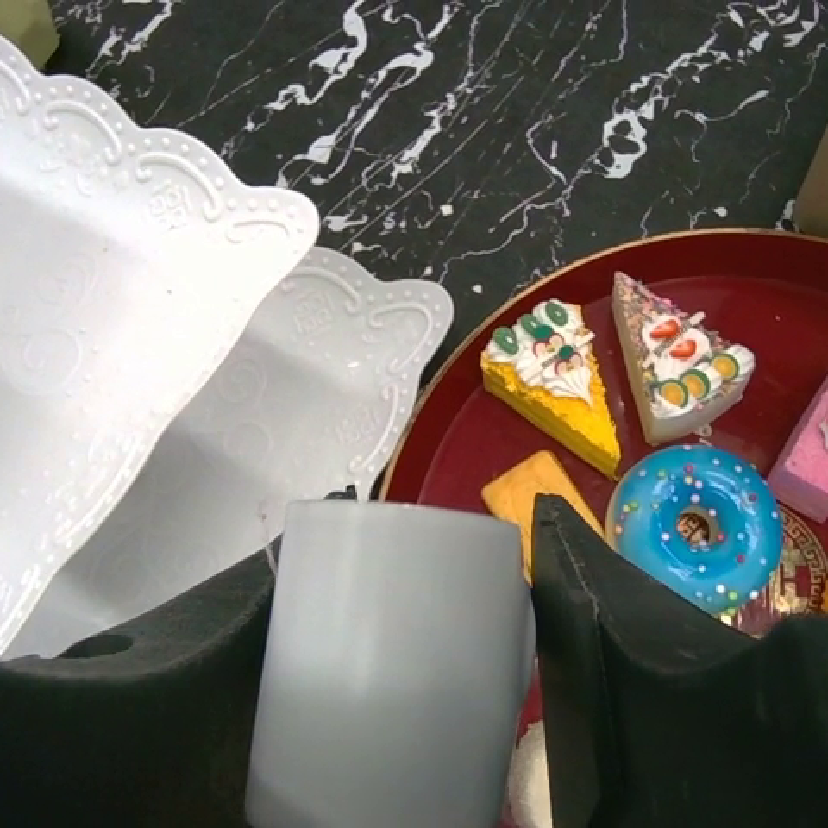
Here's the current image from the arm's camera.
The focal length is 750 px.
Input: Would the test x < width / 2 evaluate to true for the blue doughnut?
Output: no
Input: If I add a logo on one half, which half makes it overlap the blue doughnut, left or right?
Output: right
